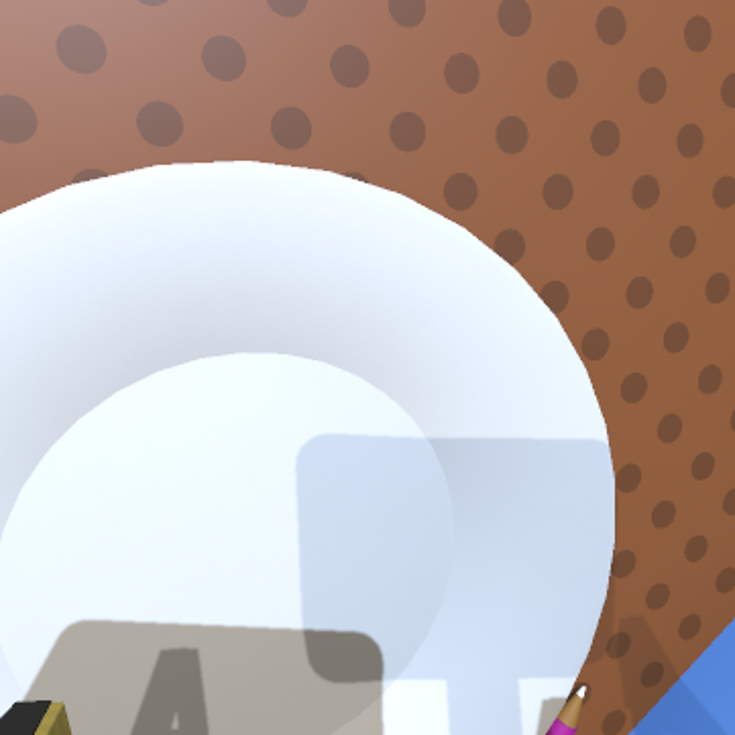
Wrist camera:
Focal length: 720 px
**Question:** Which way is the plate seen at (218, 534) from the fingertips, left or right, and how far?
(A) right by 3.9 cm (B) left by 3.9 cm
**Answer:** (B)

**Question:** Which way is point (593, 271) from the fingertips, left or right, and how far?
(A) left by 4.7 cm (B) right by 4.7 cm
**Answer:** (B)

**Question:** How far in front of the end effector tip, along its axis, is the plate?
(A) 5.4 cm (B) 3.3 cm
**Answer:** (A)

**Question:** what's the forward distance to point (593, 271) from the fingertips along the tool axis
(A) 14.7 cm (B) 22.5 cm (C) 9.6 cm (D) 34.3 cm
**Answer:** (C)

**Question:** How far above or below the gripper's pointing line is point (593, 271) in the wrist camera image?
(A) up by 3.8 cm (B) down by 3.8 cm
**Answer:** (A)

